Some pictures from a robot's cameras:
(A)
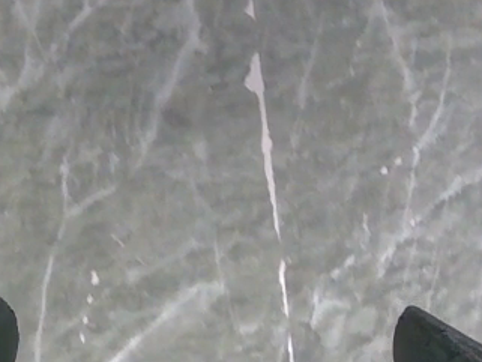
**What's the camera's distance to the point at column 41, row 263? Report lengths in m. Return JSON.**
{"estimate_m": 0.319}

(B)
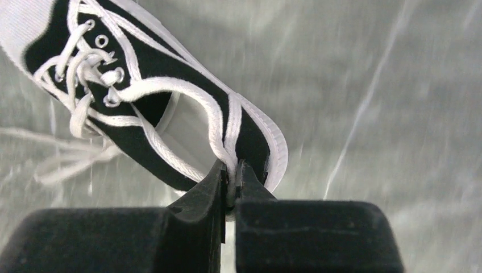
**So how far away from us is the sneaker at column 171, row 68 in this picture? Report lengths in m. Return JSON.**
{"estimate_m": 0.145}

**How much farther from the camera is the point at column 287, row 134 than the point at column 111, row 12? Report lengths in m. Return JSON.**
{"estimate_m": 0.054}

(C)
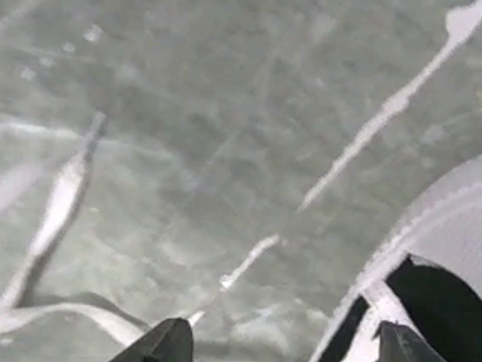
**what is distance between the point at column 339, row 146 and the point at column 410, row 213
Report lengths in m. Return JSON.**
{"estimate_m": 0.040}

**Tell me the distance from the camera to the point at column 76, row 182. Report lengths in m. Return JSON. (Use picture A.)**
{"estimate_m": 0.327}

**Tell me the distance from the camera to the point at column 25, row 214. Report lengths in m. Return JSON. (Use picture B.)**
{"estimate_m": 0.244}

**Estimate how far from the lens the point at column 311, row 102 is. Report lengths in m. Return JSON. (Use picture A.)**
{"estimate_m": 0.367}

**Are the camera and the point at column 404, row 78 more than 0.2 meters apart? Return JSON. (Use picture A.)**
{"estimate": true}

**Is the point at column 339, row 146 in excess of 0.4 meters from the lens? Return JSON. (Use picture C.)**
{"estimate": false}

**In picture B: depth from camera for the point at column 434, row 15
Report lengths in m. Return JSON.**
{"estimate_m": 0.175}

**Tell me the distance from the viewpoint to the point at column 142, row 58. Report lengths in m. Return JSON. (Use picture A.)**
{"estimate_m": 0.340}

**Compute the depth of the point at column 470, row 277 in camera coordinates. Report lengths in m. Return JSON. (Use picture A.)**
{"estimate_m": 0.390}

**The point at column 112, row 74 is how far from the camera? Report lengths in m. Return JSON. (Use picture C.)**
{"estimate_m": 0.281}

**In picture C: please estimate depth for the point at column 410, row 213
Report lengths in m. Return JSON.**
{"estimate_m": 0.234}

